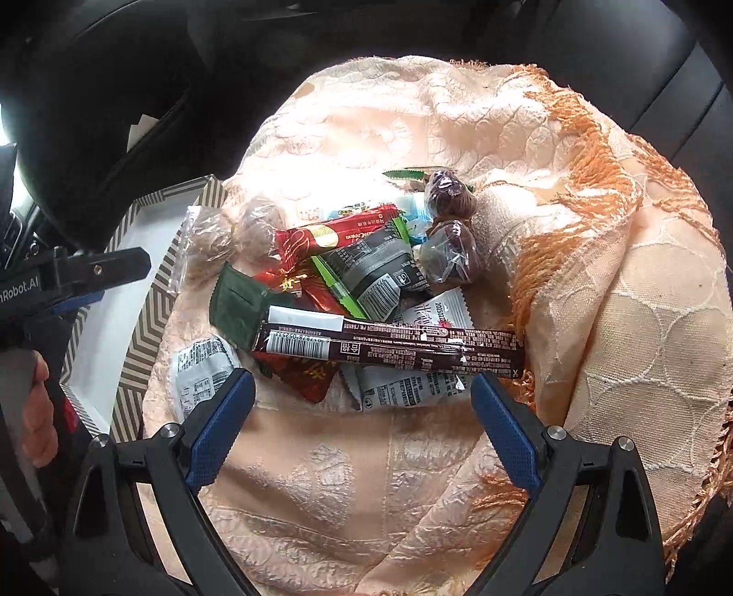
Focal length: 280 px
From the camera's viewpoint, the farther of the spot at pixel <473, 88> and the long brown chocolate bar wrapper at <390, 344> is the spot at pixel <473, 88>.
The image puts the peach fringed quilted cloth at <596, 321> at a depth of 3.0 inches.
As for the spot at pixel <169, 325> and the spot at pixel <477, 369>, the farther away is the spot at pixel <169, 325>.
